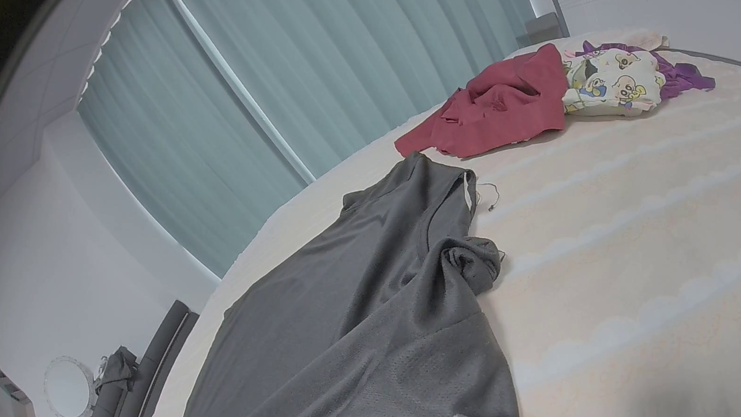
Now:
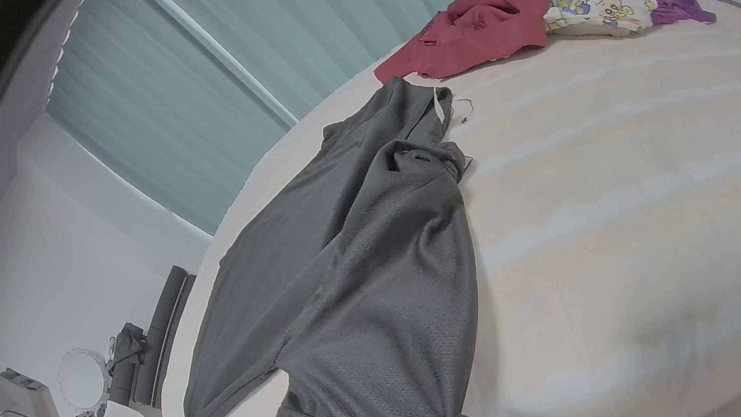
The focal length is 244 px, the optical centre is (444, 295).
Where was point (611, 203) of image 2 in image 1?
[653, 314]
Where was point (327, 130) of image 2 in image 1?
[347, 198]
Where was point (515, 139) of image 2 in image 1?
[548, 235]
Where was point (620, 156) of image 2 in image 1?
[657, 259]
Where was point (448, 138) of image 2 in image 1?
[476, 227]
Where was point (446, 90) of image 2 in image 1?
[470, 173]
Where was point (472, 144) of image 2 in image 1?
[502, 237]
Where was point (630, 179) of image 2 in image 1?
[668, 286]
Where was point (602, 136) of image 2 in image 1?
[636, 235]
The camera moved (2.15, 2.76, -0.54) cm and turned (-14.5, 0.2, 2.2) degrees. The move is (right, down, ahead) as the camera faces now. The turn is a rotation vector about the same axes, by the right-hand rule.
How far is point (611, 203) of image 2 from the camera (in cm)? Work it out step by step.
Same point in image 1: (653, 314)
Lens distortion: too large to triangulate
Depth ≈ 10.8 cm
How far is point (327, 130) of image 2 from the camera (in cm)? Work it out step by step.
Same point in image 1: (347, 198)
Lens distortion: too large to triangulate
Depth ≈ 35.2 cm
